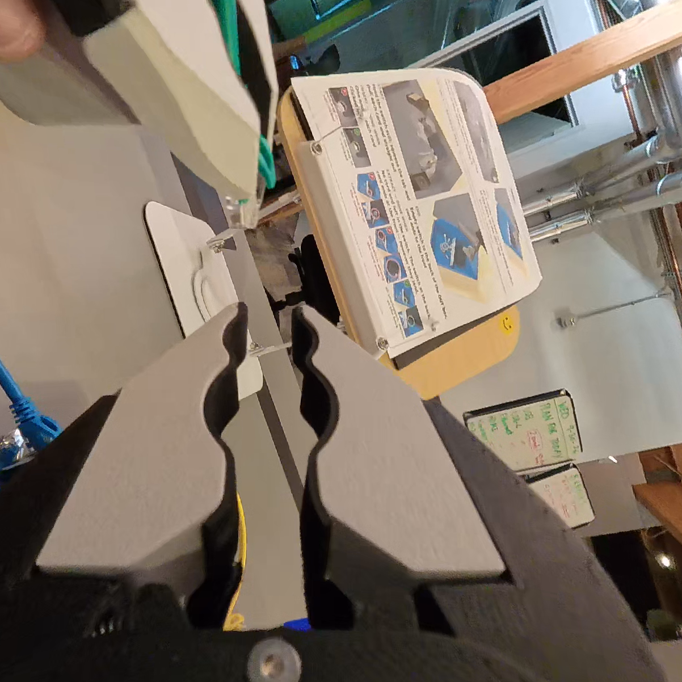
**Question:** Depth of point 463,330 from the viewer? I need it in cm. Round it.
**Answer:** It's about 53 cm away.

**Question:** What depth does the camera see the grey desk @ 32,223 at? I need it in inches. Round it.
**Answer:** Close to 11 in.

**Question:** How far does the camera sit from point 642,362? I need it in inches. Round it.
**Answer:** I'd estimate 181 in.

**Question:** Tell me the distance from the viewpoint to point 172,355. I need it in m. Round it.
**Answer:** 0.10 m or so.

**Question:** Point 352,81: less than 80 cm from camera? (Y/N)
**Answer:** Y.

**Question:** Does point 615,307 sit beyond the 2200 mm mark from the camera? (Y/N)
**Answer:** Y.

